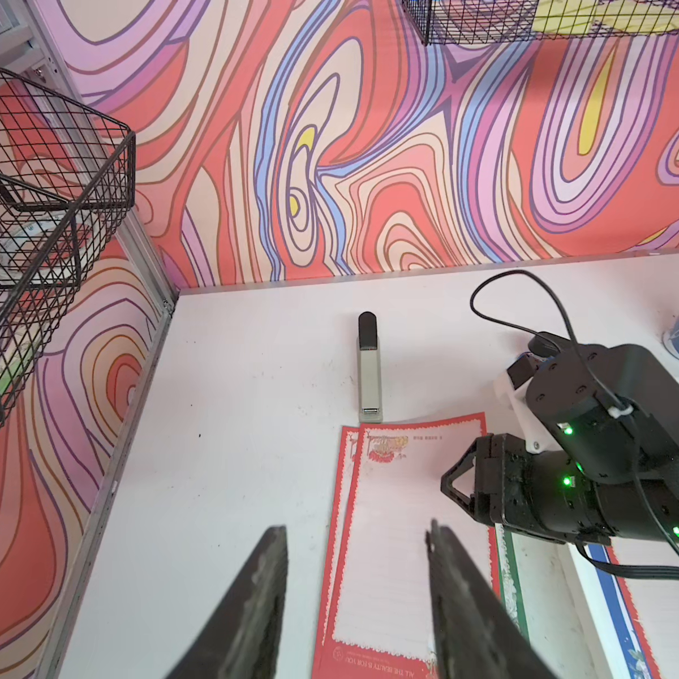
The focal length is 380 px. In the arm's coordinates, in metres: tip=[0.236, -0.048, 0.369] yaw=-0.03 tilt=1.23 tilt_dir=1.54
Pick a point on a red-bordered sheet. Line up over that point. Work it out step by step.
Red-bordered sheet: pixel (377, 640)
Spot straight below the gripper: (361, 674)
Gap right in the picture ≈ 0.015 m
Gap up in the picture ≈ 0.024 m
Picture right, in the arm's axes = (cos(yaw), sin(yaw)) = (cos(-0.03), sin(-0.03)) = (1.000, -0.030)
Picture up, in the arm's axes = (-sin(yaw), cos(yaw)) = (0.030, 1.000)
Move = gap right * picture right + gap up * picture up = 0.015 * (1.000, -0.030) + 0.024 * (0.030, 1.000) = (0.016, 0.024) m
Target = tip + move = (0.236, -0.048) + (0.016, 0.024) = (0.252, -0.024) m
Length of the move = sqrt(0.016^2 + 0.024^2) = 0.029 m
Lined up before the move (within 0.02 m)? 0.029 >= 0.02, so no
